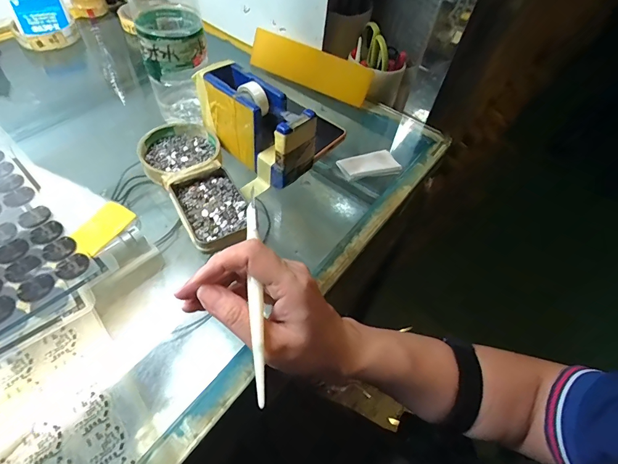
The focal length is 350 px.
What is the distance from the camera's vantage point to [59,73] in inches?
23.41

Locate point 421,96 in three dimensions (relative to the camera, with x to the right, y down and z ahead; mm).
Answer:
(149, -180, 471)

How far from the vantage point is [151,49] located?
0.350 meters

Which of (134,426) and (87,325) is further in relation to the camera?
(87,325)

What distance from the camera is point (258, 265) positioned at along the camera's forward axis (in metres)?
0.225

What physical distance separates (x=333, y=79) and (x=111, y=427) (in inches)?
18.25

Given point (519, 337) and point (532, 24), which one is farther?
point (519, 337)

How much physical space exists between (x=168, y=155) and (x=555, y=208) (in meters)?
0.993

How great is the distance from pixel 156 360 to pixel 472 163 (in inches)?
35.38

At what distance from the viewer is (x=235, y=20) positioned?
0.567 metres

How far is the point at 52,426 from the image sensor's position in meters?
0.232

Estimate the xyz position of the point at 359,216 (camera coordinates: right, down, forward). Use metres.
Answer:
(0.086, -0.027, 0.606)

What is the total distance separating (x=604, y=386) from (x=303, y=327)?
235 mm

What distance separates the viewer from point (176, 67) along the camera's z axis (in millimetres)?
363

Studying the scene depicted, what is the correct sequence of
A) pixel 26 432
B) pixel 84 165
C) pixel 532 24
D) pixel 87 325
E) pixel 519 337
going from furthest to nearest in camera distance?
pixel 519 337 > pixel 84 165 > pixel 532 24 > pixel 87 325 > pixel 26 432

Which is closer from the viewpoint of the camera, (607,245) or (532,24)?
(532,24)

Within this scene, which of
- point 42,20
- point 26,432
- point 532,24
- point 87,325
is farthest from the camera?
point 42,20

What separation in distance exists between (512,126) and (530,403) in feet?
2.335

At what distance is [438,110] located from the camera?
0.732 m

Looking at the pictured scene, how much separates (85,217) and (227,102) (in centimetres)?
17.6

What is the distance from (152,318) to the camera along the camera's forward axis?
0.279m

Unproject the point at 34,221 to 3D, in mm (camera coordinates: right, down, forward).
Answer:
(-254, -9, 329)

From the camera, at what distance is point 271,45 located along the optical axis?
51.7 centimetres
